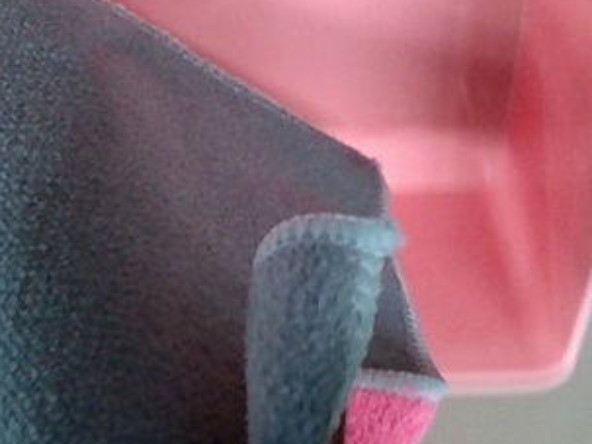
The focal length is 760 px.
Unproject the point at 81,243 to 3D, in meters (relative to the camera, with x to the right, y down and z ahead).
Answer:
(-0.054, 0.005, 0.200)

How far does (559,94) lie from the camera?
26.0cm

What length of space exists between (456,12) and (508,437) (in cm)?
32.9

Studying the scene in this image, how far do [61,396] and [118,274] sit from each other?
0.034 metres

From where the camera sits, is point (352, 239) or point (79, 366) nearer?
point (352, 239)

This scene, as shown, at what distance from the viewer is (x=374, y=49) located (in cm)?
29.8

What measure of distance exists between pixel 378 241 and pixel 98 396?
0.080 metres

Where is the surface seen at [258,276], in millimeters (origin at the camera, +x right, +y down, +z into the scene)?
(-6, 9, 128)

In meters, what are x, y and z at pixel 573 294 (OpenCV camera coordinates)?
(0.099, 0.026, 0.265)

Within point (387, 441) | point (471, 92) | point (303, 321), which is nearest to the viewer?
point (303, 321)

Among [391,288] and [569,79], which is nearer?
[391,288]

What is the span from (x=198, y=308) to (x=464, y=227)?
0.176 metres

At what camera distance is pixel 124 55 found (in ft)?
0.870

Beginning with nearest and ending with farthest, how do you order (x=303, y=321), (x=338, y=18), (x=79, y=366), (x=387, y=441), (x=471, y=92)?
(x=303, y=321) < (x=79, y=366) < (x=387, y=441) < (x=338, y=18) < (x=471, y=92)

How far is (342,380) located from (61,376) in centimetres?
7.7

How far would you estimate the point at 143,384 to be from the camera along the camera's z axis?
17.5cm

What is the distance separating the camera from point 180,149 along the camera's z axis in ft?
0.791

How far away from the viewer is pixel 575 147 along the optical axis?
250mm

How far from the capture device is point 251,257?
21.1 centimetres

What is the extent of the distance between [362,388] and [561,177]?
120mm

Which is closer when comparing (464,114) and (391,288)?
(391,288)

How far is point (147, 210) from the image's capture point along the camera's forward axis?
0.214m

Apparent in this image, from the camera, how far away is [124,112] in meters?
0.241
